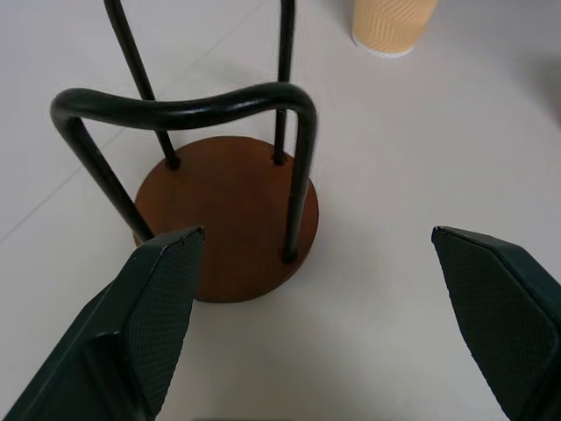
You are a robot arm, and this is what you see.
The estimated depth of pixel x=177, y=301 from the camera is 3.2 in.
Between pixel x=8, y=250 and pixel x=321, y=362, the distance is 7.1 in.
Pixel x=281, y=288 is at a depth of 7.1 in.
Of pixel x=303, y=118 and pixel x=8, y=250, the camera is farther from pixel x=8, y=250.
